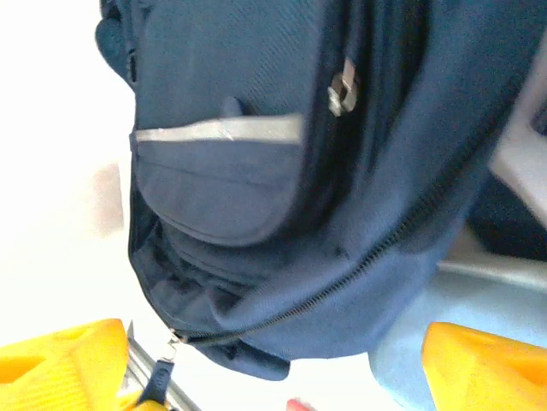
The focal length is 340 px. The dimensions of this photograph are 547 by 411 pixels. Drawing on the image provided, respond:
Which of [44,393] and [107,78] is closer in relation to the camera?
[44,393]

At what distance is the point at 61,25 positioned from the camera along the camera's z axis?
52.4cm

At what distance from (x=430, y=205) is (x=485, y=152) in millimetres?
23

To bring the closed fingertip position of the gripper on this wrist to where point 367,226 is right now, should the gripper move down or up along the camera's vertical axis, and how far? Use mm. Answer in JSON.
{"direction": "up", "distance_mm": 30}

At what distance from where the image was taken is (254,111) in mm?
155

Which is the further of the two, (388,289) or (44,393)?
(388,289)

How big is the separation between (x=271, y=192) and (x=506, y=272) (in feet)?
0.323

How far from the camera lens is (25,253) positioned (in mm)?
519

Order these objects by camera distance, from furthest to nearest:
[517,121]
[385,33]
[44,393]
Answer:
1. [517,121]
2. [385,33]
3. [44,393]

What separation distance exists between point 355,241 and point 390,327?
71mm

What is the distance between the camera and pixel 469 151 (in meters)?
0.102

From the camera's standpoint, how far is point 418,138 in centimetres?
10.2

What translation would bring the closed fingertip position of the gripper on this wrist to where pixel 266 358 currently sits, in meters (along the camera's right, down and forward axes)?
(-0.004, 0.044, 0.086)

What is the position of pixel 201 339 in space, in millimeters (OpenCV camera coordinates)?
(-35, 64, 163)

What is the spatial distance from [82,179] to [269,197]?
0.528 meters

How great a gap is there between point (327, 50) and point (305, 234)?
2.86 inches

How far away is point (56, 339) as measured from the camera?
77mm

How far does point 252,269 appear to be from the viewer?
171 mm

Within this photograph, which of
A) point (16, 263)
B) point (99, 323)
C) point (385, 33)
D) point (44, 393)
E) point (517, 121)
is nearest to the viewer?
point (44, 393)

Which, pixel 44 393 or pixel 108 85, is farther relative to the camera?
pixel 108 85

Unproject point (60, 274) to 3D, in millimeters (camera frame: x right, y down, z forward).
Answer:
(-354, 110, 554)

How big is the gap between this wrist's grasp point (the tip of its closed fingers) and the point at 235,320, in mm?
49

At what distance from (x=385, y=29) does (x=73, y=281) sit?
62.2 cm

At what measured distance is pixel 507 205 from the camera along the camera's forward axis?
5.74 inches

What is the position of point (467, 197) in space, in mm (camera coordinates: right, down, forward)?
(62, -3, 106)

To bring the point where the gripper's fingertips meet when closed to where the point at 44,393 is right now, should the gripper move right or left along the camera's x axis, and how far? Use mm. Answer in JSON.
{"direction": "left", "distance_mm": 44}

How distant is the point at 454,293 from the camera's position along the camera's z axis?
13.8cm
